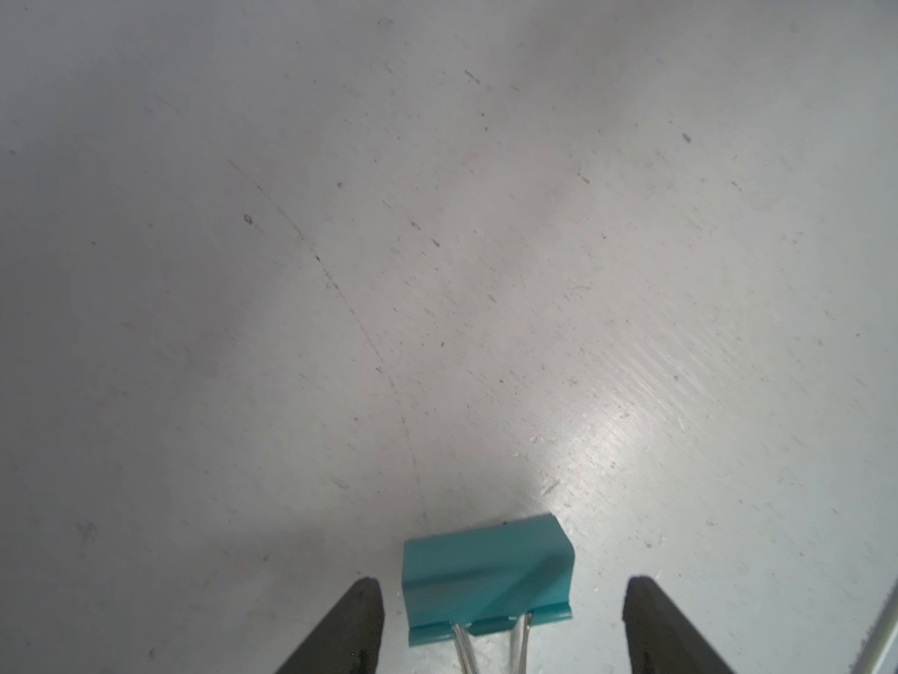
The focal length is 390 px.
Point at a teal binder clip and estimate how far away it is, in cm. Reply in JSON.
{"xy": [484, 572], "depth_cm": 10.6}
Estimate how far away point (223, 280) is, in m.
0.12
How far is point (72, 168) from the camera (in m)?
0.11
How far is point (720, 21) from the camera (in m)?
0.14
